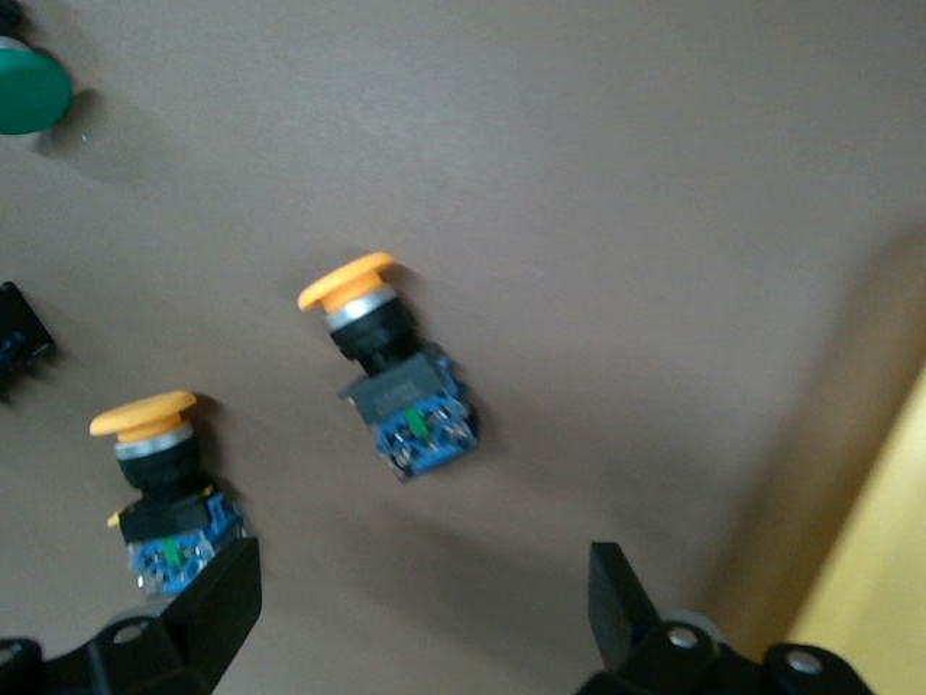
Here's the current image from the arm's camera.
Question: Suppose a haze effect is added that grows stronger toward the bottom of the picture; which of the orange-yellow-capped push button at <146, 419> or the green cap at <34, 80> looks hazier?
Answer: the orange-yellow-capped push button

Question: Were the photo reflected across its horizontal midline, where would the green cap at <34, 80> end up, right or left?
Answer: left

